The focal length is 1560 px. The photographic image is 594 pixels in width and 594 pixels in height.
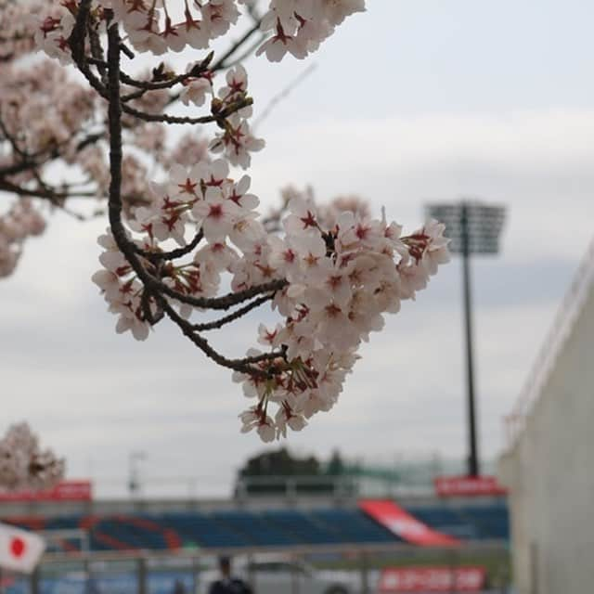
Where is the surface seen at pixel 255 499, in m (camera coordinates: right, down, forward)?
(-1.69, 8.30, 64.00)

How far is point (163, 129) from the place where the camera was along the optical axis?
39.7ft

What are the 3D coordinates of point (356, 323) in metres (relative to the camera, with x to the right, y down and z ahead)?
(0.13, 0.06, 3.51)

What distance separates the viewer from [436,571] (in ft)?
90.5

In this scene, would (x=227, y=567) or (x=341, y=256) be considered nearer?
(x=341, y=256)

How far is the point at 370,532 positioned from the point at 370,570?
40.2 m

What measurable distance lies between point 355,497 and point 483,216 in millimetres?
16528

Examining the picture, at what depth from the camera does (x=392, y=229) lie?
138 inches

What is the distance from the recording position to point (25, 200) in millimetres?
12984

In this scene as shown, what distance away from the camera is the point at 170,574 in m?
21.7

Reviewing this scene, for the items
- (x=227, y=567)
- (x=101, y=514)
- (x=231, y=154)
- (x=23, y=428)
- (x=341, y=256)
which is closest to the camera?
(x=341, y=256)

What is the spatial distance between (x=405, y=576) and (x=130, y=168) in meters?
18.1

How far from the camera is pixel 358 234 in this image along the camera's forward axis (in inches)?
135

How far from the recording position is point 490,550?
86.6 ft

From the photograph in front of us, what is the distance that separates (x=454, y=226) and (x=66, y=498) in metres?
22.3

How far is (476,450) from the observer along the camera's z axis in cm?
6212

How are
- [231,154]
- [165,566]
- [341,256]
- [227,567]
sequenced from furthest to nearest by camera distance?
1. [165,566]
2. [227,567]
3. [231,154]
4. [341,256]

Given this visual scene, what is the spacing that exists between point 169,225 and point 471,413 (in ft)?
194

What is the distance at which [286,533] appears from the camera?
205 ft

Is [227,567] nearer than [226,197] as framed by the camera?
No

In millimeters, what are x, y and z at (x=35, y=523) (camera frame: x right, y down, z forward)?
(-10064, 8741, 60219)

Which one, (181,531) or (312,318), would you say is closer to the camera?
(312,318)

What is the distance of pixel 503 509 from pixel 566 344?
45530mm
